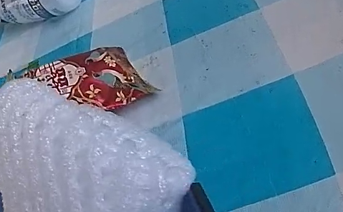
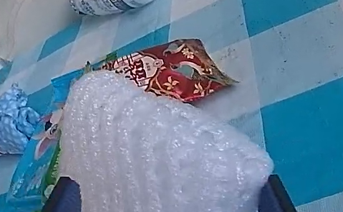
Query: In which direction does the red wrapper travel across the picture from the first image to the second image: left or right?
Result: Right
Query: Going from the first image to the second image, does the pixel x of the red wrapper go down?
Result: No
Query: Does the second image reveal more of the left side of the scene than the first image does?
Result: Yes
